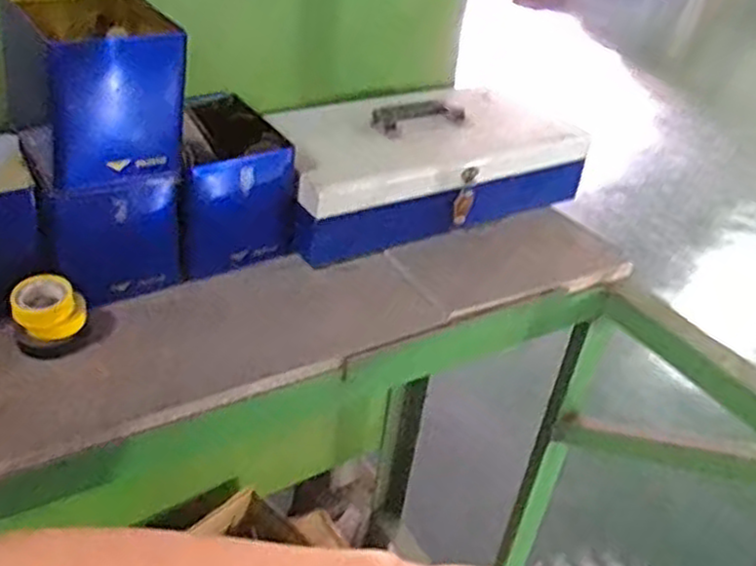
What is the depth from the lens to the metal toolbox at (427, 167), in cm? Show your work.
Opposite edges: (294, 196), (587, 136)
Real size across the line of sight ≈ 37.8 cm
Size in pixels = √((587 - 294)² + (196 - 136)²) = 299 px
Focal length ≈ 730 px
Distance = focal length · real size / size in pixels = 730 · 37.8 / 299 = 92.3 cm
